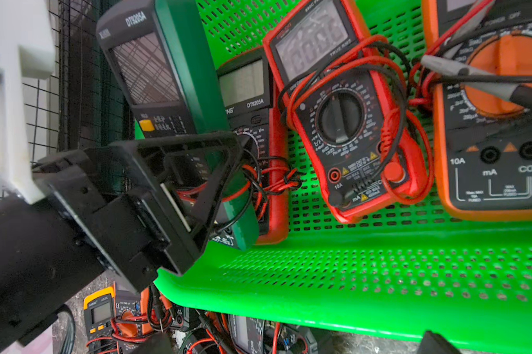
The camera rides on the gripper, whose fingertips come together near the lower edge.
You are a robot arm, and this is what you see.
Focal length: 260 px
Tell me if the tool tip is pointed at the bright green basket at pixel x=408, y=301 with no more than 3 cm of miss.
No
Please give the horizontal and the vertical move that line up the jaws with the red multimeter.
Right 3.6 cm / up 6.3 cm
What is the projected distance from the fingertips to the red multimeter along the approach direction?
14.5 cm
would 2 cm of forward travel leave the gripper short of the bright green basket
Yes
